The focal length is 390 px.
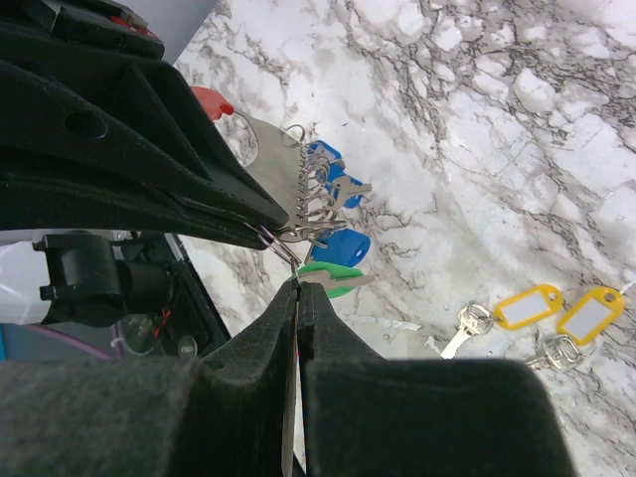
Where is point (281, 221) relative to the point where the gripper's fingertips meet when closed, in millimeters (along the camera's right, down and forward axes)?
(-8, -26, 7)

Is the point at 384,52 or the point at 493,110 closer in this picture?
the point at 493,110

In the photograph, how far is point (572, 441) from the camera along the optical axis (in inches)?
10.45

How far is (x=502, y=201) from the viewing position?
1.000ft

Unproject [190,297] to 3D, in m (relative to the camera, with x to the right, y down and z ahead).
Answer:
(-0.152, 0.067, 0.458)

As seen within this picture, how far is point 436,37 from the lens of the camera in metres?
0.346

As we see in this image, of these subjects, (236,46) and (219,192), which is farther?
(236,46)

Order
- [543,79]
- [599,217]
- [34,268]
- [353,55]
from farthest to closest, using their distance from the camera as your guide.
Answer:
[353,55] > [34,268] > [543,79] > [599,217]

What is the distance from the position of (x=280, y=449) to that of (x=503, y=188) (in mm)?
292

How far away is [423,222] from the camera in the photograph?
1.096 ft

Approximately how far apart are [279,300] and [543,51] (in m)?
0.309

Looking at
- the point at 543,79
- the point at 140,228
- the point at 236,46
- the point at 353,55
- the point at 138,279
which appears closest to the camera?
the point at 140,228

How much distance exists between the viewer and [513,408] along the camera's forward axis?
3.2cm

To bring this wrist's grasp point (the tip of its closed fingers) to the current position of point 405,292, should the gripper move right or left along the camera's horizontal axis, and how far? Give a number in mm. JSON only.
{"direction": "right", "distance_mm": 81}

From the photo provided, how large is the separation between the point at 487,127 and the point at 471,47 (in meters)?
0.074

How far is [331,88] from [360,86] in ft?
0.106

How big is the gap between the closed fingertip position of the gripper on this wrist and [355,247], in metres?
0.057

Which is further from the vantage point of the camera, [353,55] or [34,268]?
[353,55]

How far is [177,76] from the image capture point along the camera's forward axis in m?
0.153

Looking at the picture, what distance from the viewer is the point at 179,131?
0.450 feet

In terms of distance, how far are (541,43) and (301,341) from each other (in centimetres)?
33.0

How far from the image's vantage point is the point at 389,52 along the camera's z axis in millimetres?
368

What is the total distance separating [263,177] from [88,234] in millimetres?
279

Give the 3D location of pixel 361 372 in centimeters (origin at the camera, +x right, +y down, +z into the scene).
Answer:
(0.4, 1.1, 3.4)

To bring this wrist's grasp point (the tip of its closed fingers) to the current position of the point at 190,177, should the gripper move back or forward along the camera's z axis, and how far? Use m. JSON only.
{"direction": "back", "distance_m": 0.024}

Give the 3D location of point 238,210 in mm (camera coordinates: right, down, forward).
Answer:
(-30, -11, 142)

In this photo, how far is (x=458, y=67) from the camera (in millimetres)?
333
